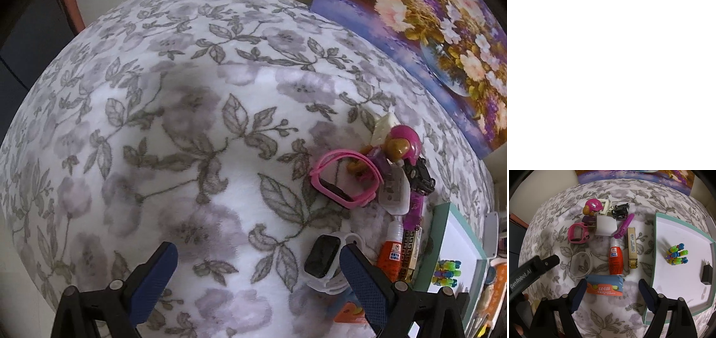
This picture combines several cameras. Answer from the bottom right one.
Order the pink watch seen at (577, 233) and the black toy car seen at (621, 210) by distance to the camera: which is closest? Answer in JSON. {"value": "black toy car"}
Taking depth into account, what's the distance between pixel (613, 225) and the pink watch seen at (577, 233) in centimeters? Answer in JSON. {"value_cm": 10.1}
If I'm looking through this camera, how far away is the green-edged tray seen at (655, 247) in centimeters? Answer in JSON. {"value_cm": 12.2}
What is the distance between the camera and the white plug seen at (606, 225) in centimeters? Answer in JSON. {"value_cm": 14.3}
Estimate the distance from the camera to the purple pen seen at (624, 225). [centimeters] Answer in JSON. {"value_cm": 14.2}
